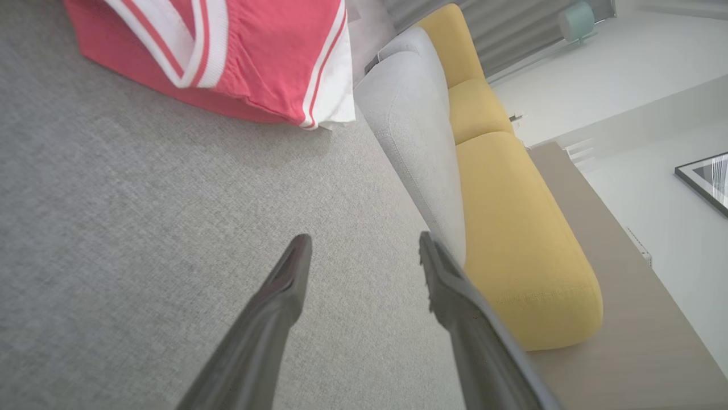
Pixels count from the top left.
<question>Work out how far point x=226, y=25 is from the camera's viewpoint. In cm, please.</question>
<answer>13.5 cm</answer>
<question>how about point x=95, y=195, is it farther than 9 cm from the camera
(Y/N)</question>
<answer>Y</answer>
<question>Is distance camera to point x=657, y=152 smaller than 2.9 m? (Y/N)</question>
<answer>Y</answer>
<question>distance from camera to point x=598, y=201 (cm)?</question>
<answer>125.9 cm</answer>
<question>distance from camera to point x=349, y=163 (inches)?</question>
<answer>11.8 in</answer>
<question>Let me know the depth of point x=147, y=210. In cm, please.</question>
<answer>12.8 cm</answer>
